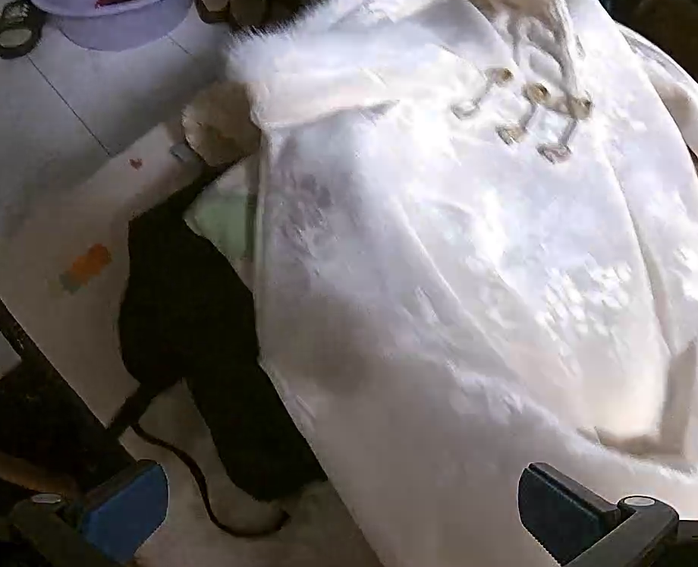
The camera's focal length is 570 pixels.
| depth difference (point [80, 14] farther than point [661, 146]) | 72.2 cm. |
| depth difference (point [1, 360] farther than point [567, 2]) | 54.0 cm. |
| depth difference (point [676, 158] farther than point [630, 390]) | 3.8 cm. |
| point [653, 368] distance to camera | 23.5 cm. |
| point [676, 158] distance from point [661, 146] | 1.1 cm. |
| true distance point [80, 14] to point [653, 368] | 119.2 cm. |
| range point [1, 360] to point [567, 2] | 94.8 cm. |
